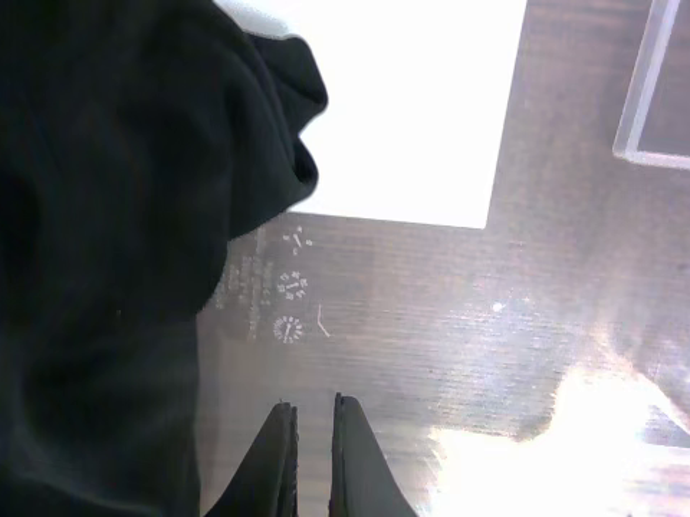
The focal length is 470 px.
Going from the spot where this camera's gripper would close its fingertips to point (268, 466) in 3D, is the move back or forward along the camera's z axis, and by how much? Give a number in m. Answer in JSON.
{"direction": "back", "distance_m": 0.028}

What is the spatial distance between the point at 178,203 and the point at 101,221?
0.022m

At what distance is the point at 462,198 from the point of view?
15.4 centimetres

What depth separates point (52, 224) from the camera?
0.390 ft

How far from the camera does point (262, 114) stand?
0.408 ft

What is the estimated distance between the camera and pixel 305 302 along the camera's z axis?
15.7cm

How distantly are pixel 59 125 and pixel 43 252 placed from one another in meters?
0.035

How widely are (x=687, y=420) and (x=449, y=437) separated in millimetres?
87

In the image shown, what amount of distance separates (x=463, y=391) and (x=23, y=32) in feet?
0.567

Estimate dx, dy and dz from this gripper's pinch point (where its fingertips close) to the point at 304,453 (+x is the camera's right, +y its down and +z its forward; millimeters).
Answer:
(-5, 37, 76)

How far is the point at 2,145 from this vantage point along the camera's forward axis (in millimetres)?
114

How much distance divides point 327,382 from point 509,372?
0.064 metres

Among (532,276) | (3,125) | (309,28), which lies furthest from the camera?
(532,276)

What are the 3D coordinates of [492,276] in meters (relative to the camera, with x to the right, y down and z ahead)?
(0.048, 0.006, 0.161)

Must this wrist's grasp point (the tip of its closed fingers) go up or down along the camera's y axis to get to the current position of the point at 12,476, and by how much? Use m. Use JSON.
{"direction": "down", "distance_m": 0.032}

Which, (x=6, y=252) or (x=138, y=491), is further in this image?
(x=138, y=491)

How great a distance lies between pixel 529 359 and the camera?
17.0 cm

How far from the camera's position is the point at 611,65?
0.486 ft

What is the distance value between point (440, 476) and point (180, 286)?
0.121 m

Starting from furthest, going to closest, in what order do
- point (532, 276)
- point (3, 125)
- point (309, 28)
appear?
point (532, 276) → point (309, 28) → point (3, 125)

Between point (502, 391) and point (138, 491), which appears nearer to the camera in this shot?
point (138, 491)

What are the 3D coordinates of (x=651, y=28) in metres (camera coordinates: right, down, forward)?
(0.090, -0.068, 0.146)

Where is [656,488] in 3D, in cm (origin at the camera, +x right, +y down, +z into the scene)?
(11.7, 8.7, 18.8)

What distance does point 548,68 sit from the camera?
146 millimetres

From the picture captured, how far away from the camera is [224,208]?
128mm

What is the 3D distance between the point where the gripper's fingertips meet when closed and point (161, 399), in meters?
0.067

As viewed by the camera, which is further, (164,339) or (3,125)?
(164,339)
